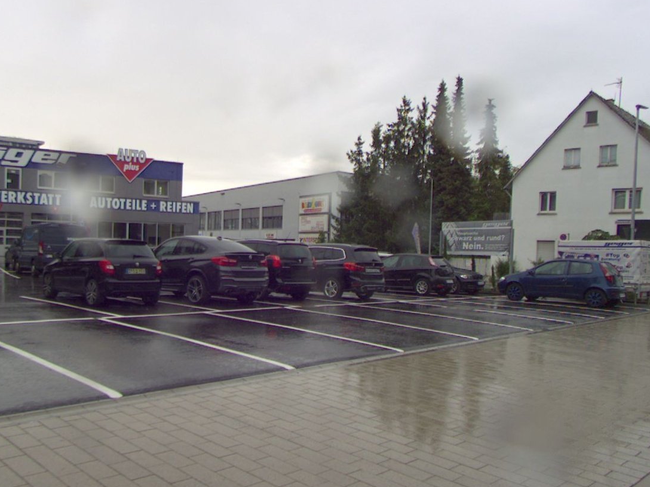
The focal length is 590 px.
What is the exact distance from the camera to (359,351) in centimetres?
862

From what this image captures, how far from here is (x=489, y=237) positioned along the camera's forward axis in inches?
1015

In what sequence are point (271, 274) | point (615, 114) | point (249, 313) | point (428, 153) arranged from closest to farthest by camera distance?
1. point (249, 313)
2. point (271, 274)
3. point (615, 114)
4. point (428, 153)

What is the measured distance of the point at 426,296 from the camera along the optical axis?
2153 centimetres

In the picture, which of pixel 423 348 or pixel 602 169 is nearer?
pixel 423 348

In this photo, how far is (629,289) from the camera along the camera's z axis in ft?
66.3

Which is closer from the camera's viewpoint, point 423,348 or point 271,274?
point 423,348

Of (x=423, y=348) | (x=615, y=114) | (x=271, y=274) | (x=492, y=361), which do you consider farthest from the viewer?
(x=615, y=114)

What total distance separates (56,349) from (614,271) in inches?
702

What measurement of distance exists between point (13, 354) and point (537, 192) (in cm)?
4111

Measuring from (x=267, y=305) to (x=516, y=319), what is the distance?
5.61 metres

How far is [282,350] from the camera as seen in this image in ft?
27.0

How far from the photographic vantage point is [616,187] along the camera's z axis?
133 ft

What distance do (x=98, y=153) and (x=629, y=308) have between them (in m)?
41.0

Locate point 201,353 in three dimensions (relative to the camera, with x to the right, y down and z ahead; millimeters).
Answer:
(-1600, 1376, 7502)

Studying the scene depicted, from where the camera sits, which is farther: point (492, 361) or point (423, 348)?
point (423, 348)

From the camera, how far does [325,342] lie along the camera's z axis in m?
9.06

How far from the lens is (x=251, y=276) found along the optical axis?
549 inches

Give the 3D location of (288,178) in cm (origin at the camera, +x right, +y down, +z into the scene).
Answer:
(-490, -819, 7818)

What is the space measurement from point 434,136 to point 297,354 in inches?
1886

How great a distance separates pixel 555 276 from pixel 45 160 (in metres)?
39.4

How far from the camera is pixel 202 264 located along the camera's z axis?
45.2ft

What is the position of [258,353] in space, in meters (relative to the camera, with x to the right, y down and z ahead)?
(-0.89, 1.41, 7.77)
